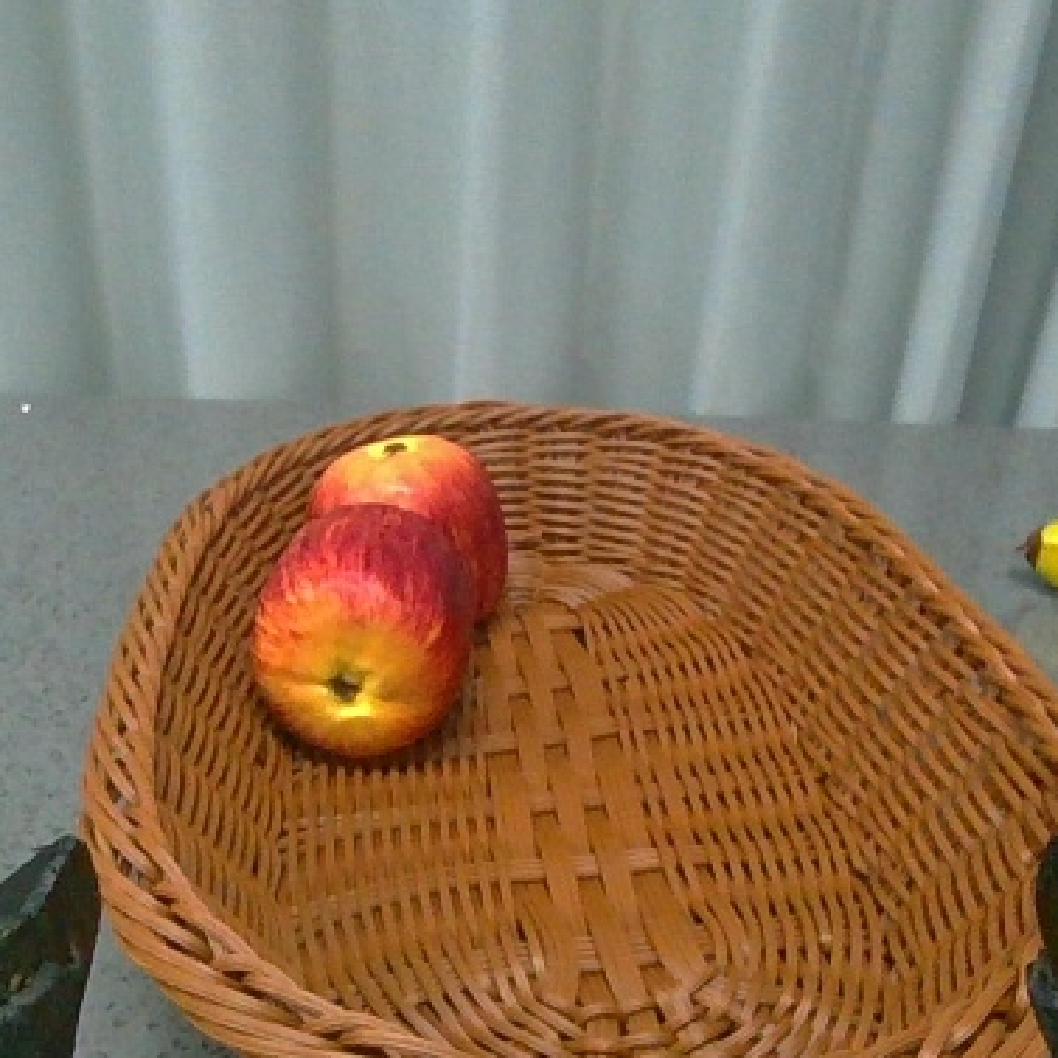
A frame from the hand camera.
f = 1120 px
Input: Would turning the camera right swing it away from or toward the apple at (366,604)?
Options: toward | away from
Output: away from
Input: Sorting the image centre and the apple by x ascending, which comes first, the centre or the object?
Options: the object | the centre
Output: the object
